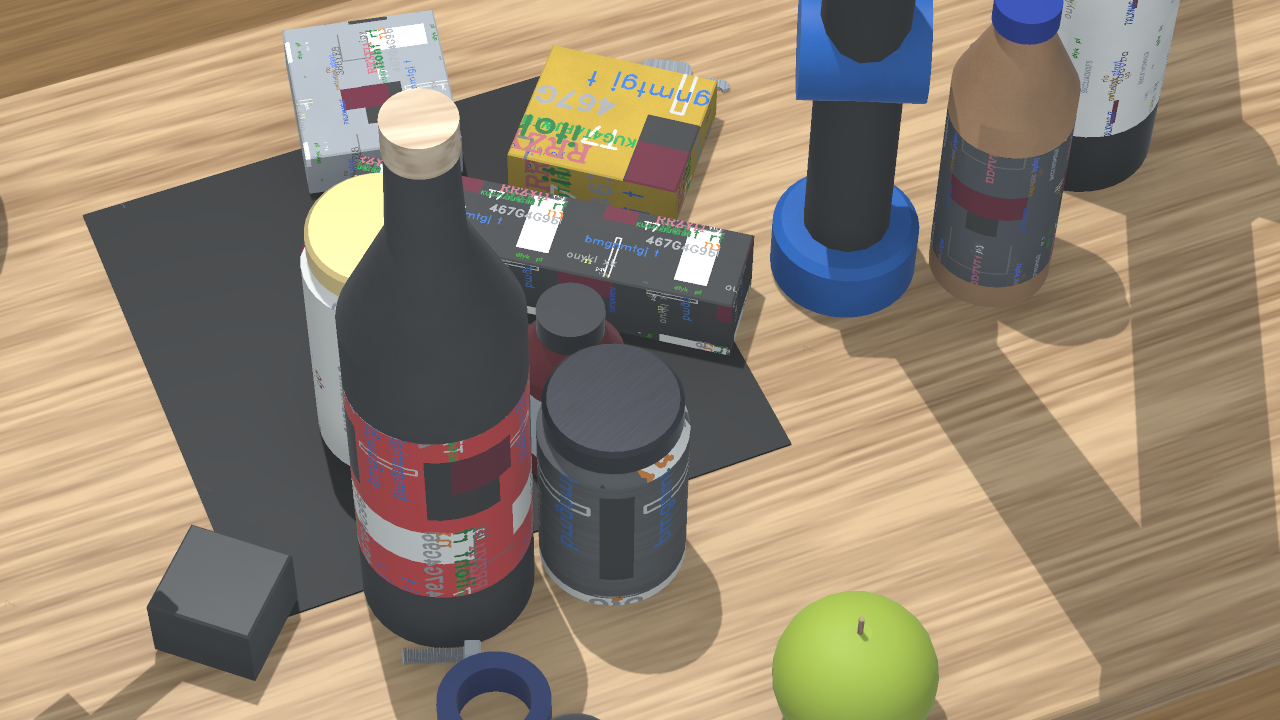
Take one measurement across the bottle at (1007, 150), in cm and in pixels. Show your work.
Physical size ≈ 5.7 cm
Edges: (943, 142), (1068, 159)
Size in the image = √((1068 − 943)² + (159 − 142)²) = 126 px
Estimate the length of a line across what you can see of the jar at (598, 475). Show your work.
Physical size ≈ 6.4 cm
Edges: (537, 475), (688, 475)
Size in the image = 688 − 537 = 151 px
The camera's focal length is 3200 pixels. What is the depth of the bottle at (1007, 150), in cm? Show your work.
Distance = focal length × physical size / size in the image = 3200 × 5.7 / 126 = 144.8 cm
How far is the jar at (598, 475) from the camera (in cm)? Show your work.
Distance = focal length × physical size / size in the image = 3200 × 6.4 / 151 = 135.6 cm
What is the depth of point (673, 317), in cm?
147.6
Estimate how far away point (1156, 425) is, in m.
1.468
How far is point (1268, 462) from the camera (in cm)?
145.6
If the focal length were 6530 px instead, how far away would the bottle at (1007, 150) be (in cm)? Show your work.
Distance = focal length × physical size / size in the image = 6530 × 5.7 / 126 = 295.4 cm
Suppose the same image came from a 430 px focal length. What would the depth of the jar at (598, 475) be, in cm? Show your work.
Distance = focal length × physical size / size in the image = 430 × 6.4 / 151 = 18.2 cm
